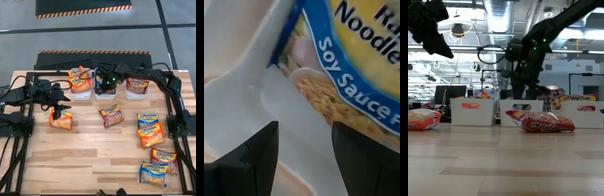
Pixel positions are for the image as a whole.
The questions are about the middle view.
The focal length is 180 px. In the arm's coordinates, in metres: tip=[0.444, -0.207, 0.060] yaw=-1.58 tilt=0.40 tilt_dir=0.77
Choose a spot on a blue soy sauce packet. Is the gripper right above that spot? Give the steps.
Blue soy sauce packet: at (374, 71)
Where the gripper would land: (318, 114)
Gap right in the image ≈ 0.036 m
Gap up in the image ≈ 0.034 m
Image right, in the arm's axes = (cos(yaw), sin(yaw)) = (cos(-1.58), sin(-1.58)) = (-0.009, -1.000)
Image up, in the arm's axes = (-sin(yaw), cos(yaw)) = (1.000, -0.009)
Move = gap right × image right + gap up × image up = 0.036 × (-0.009, -1.000) + 0.034 × (1.000, -0.009) = (0.034, -0.036) m
New position = tip + move = (0.444, -0.207) + (0.034, -0.036) = (0.478, -0.243) m
Distance to move = √(0.034² + (-0.036)²) = 0.050 m
Lined up (within 0.02 m)? 0.050 ≥ 0.02, so no
